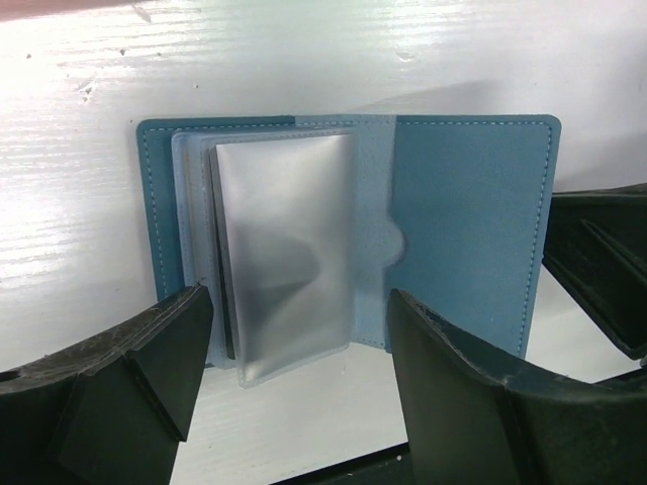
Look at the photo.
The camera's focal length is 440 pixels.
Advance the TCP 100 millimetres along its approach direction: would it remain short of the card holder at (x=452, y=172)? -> no
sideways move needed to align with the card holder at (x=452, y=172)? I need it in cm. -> right 5.8
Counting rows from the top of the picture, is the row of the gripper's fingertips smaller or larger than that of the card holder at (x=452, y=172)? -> larger
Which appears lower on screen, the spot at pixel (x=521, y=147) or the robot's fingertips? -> the robot's fingertips
